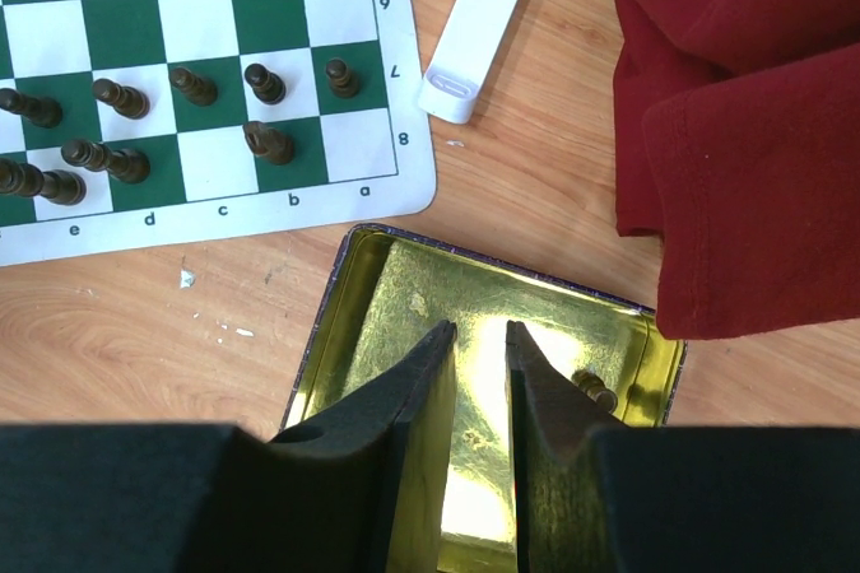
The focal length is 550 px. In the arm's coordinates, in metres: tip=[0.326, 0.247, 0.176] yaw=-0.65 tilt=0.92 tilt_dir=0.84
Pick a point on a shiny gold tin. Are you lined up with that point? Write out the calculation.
Shiny gold tin: pixel (410, 280)
Where the gripper would land if lowered straight down: (462, 313)
Gap right in the image ≈ -0.028 m
Gap up in the image ≈ 0.017 m
Image right, in the arm's axes = (cos(yaw), sin(yaw)) = (cos(-0.65), sin(-0.65)) = (0.796, -0.605)
Image up, in the arm's axes = (-sin(yaw), cos(yaw)) = (0.605, 0.796)
Move = gap right × image right + gap up × image up = -0.028 × (0.796, -0.605) + 0.017 × (0.605, 0.796) = (-0.012, 0.030) m
New position = tip + move = (0.326, 0.247) + (-0.012, 0.030) = (0.314, 0.277) m
Length of the move = √((-0.012)² + 0.030²) = 0.032 m
Lined up (within 0.02 m)? 0.032 ≥ 0.02, so no
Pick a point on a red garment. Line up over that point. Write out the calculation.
Red garment: pixel (831, 83)
Where the gripper would land if lowered straight down: (462, 313)
Gap right in the image ≈ 0.076 m
Gap up in the image ≈ 0.058 m
Image right, in the arm's axes = (cos(yaw), sin(yaw)) = (cos(-0.65), sin(-0.65)) = (0.796, -0.605)
Image up, in the arm's axes = (-sin(yaw), cos(yaw)) = (0.605, 0.796)
Move = gap right × image right + gap up × image up = 0.076 × (0.796, -0.605) + 0.058 × (0.605, 0.796) = (0.096, 0.000) m
New position = tip + move = (0.326, 0.247) + (0.096, 0.000) = (0.422, 0.247) m
Length of the move = √(0.096² + 0.000²) = 0.096 m
Lined up already (within 0.02 m)? 0.096 ≥ 0.02, so no
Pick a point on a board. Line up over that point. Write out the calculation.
Board: pixel (73, 22)
Where the gripper would land if lowered straight down: (462, 313)
Gap right in the image ≈ -0.202 m
Gap up in the image ≈ 0.149 m
Image right, in the arm's axes = (cos(yaw), sin(yaw)) = (cos(-0.65), sin(-0.65)) = (0.796, -0.605)
Image up, in the arm's axes = (-sin(yaw), cos(yaw)) = (0.605, 0.796)
Move = gap right × image right + gap up × image up = -0.202 × (0.796, -0.605) + 0.149 × (0.605, 0.796) = (-0.071, 0.241) m
New position = tip + move = (0.326, 0.247) + (-0.071, 0.241) = (0.255, 0.488) m
Length of the move = √((-0.071)² + 0.241²) = 0.251 m
Lined up already (within 0.02 m)? 0.251 ≥ 0.02, so no
